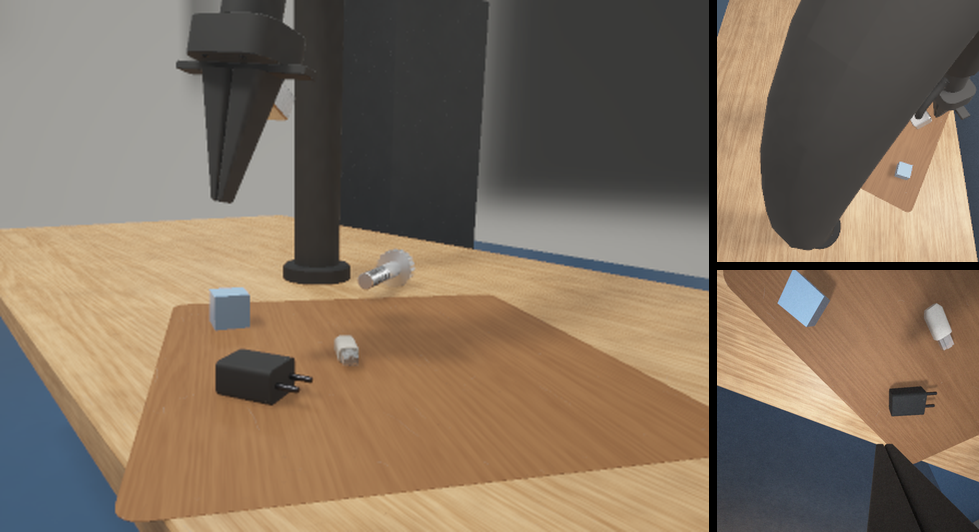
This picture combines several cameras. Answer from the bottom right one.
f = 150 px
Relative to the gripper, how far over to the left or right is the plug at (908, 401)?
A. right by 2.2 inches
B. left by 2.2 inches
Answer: A. right by 2.2 inches
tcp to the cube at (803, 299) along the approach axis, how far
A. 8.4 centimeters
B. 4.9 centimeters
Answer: A. 8.4 centimeters
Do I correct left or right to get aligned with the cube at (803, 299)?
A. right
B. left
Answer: B. left
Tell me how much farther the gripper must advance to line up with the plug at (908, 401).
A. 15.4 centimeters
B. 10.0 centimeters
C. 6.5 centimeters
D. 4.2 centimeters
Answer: B. 10.0 centimeters
